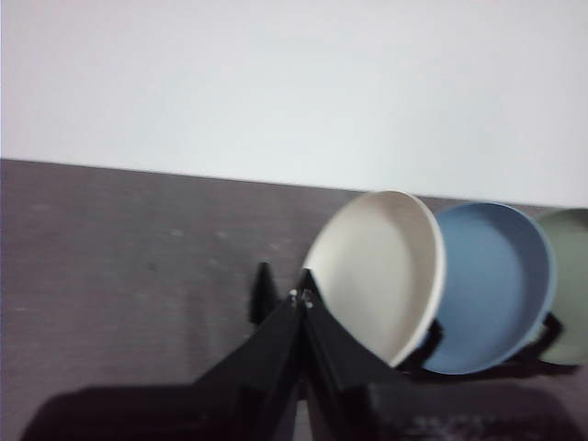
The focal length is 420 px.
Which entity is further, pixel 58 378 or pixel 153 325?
pixel 153 325

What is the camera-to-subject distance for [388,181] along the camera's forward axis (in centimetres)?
88.1

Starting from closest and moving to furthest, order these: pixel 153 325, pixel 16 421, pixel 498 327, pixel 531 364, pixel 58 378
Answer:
pixel 16 421 → pixel 58 378 → pixel 498 327 → pixel 153 325 → pixel 531 364

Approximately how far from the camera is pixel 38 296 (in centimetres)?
44.8

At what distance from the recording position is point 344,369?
8.4 cm

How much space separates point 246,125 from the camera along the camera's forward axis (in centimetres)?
74.8

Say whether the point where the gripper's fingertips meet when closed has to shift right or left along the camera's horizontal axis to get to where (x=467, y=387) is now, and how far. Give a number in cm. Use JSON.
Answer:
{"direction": "right", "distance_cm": 2.3}

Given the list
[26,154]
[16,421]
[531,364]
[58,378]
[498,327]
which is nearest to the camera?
[16,421]

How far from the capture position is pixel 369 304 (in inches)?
17.04

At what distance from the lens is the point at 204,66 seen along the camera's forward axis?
0.680m

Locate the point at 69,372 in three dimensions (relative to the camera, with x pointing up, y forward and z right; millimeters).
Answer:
(-137, 379, -209)

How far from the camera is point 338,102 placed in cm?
76.1

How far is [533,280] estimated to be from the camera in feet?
1.355

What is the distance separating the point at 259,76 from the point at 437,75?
0.330 m

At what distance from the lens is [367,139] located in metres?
0.816

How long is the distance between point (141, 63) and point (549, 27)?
2.371 ft

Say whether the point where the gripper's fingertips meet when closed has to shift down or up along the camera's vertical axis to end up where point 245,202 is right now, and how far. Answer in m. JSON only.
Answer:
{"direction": "up", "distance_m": 0.059}

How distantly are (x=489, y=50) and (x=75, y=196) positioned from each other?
2.453 ft

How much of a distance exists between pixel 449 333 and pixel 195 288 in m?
0.300

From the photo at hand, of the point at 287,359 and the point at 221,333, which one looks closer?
the point at 287,359

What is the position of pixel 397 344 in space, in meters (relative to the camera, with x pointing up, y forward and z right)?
(-0.108, 0.367, 0.085)

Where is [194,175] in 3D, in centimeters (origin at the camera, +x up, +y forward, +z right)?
(8.6, 77.4, -19.8)

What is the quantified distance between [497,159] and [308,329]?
920 millimetres

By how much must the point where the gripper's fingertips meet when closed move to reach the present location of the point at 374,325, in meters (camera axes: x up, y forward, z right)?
(-0.077, 0.280, 0.073)

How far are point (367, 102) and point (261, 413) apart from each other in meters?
0.758

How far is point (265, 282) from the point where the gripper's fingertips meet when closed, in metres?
0.300

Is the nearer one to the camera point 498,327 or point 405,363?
point 498,327
